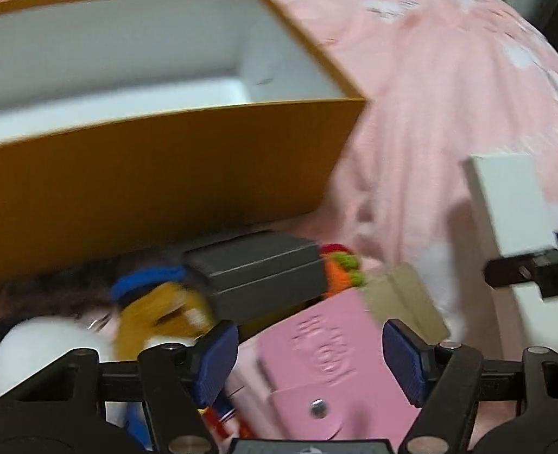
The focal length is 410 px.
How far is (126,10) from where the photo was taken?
30.6cm

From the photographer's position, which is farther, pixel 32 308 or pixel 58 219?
pixel 32 308

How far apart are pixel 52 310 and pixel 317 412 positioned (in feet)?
0.573

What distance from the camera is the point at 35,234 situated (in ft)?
0.622

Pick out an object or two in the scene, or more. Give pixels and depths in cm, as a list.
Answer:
- pink wallet (330,358): 20.2 cm
- big orange box (118,190): 19.6 cm

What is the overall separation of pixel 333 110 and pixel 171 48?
21.8 cm

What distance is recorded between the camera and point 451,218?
27.7cm

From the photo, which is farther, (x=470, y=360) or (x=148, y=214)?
(x=148, y=214)

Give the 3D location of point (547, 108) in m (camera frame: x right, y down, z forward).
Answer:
(0.251, -0.114, 0.308)

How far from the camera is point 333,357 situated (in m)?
0.203

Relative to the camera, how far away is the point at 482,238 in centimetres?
22.5

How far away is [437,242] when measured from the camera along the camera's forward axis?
27.4cm

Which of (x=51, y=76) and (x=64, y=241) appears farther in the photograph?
(x=51, y=76)

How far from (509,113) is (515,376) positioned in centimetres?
31.1

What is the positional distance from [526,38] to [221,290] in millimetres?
847

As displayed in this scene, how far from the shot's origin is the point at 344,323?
215 millimetres

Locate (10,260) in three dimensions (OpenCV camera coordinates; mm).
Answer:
(-154, 18, 194)

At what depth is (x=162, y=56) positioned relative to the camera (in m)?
0.362
